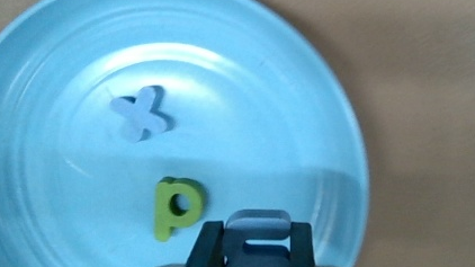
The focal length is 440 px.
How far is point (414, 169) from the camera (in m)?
0.220
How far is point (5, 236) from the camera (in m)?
0.217
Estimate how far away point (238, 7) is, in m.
0.192
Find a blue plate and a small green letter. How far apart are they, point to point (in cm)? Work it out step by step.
Blue plate: pixel (55, 183), depth ≈ 22.4 cm
Small green letter: pixel (175, 212), depth ≈ 21.8 cm
Offset in the image plane ≈ 6.5 cm
Depth offset = 22.4 - 21.8 = 0.6 cm
Distance = √(offset in the image plane² + depth offset²) = √(6.5² + 0.6²) = 6.5 cm
